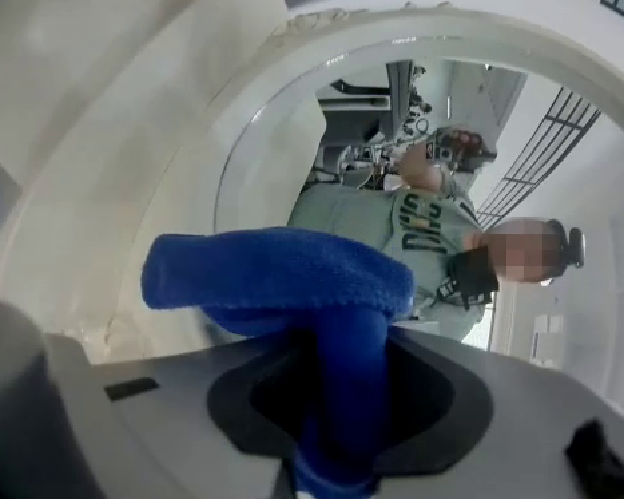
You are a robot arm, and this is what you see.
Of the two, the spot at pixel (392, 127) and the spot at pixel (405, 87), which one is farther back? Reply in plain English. Of the spot at pixel (392, 127) and the spot at pixel (405, 87), the one sitting further away is the spot at pixel (392, 127).
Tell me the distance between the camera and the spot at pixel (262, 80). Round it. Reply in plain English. The distance between the lens and the spot at pixel (262, 80) is 0.20 m.
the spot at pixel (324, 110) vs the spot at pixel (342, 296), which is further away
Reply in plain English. Seen from the camera, of the spot at pixel (324, 110) and the spot at pixel (342, 296) the further one is the spot at pixel (324, 110).
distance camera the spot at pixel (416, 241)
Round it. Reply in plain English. From the lens, the spot at pixel (416, 241) is about 0.52 m away.
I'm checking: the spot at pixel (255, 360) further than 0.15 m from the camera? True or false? False
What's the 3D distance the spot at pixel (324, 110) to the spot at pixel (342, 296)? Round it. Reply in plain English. The spot at pixel (324, 110) and the spot at pixel (342, 296) are 1.00 m apart.
